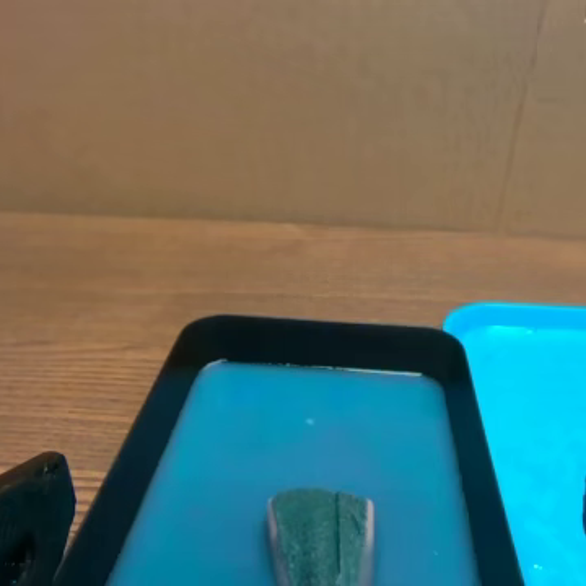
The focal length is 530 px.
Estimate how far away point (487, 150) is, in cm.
56.8
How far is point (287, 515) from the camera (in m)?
0.249
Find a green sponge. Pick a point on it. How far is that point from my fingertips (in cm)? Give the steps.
Where the fingertips would meet: pixel (325, 481), depth ≈ 9.5 cm
Green sponge: pixel (319, 520), depth ≈ 24.6 cm
Forward = object depth - fingertip depth = 24.6 - 9.5 = 15.1 cm
Right of the fingertips ≈ -0.4 cm
Down from the fingertips ≈ 7.1 cm
Distance = √(forward² + right² + down²) = √(15.1² + (-0.4)² + 7.1²) = 16.7 cm
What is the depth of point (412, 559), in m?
0.254
